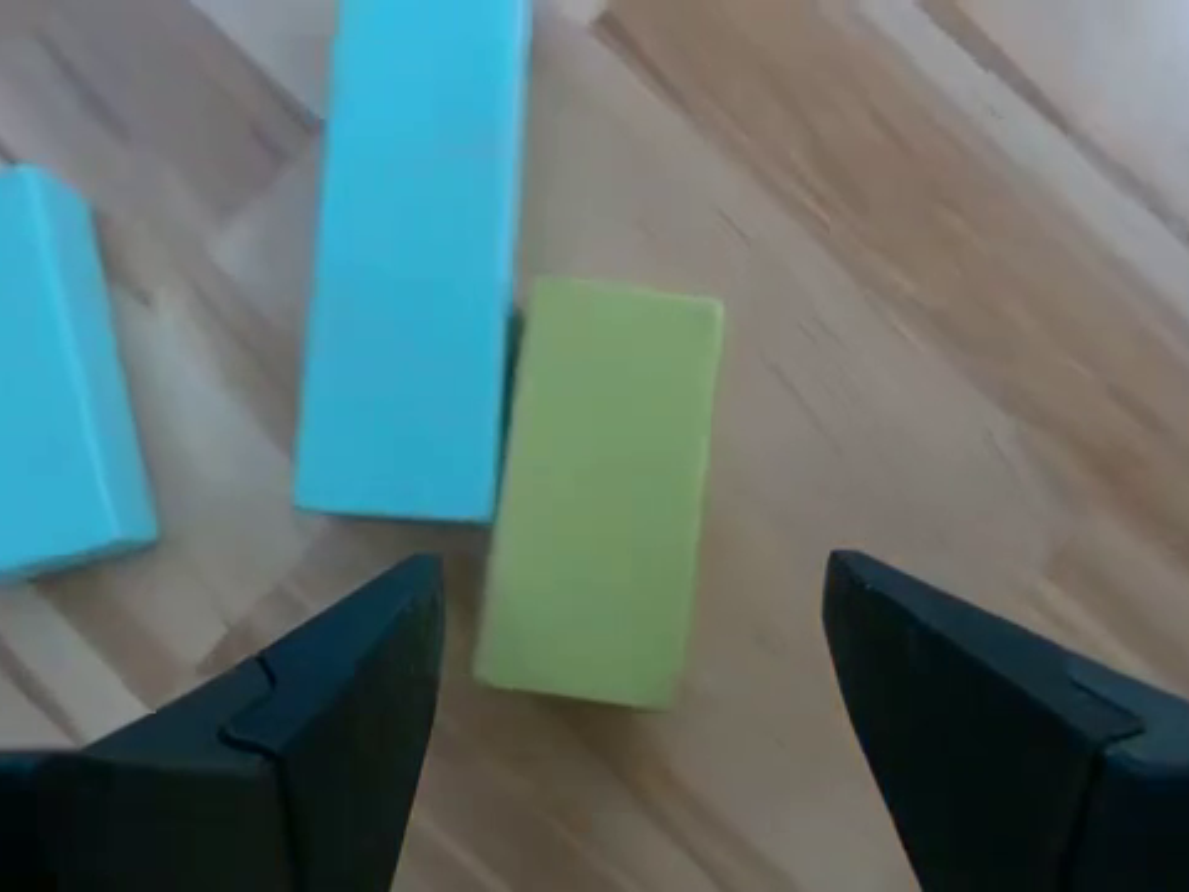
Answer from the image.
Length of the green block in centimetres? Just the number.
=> 6.1
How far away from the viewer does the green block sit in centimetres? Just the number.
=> 12.0
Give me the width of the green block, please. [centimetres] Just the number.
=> 3.0
